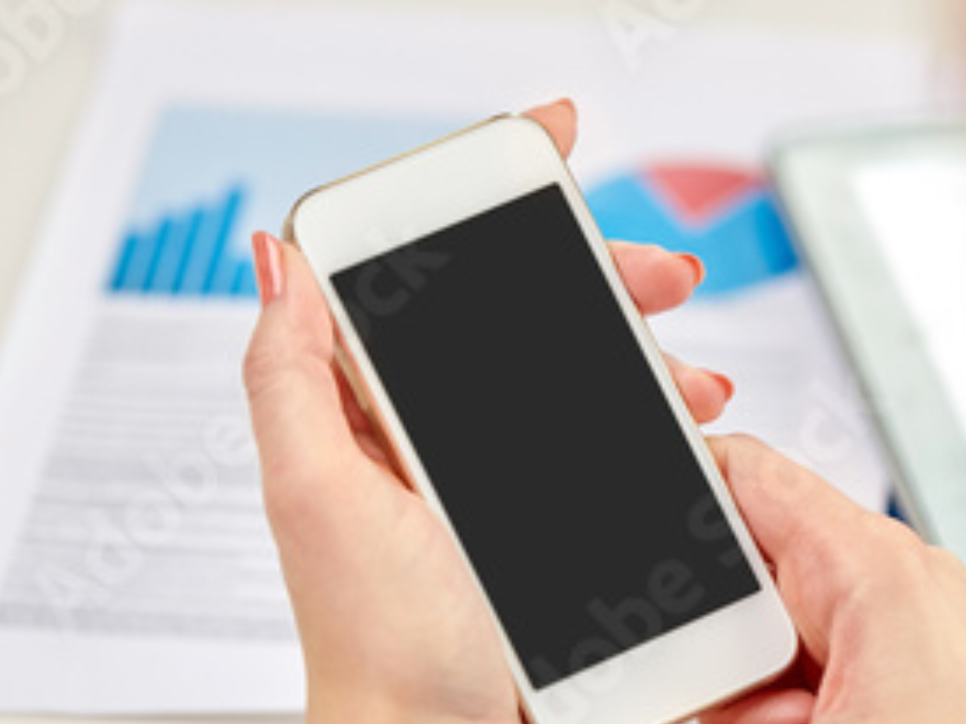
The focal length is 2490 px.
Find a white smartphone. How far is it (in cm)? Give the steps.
Pixel: (544, 431)
Edges: (397, 159), (691, 711)
Span in pixels = sqrt((691 - 397)^2 + (711 - 159)^2) = 625 px
True span: about 13.1 cm
Distance = focal length * true span / span in pixels = 2490 * 13.1 / 625 = 52.2 cm
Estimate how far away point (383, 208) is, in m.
0.526
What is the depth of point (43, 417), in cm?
59.6
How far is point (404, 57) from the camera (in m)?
0.689
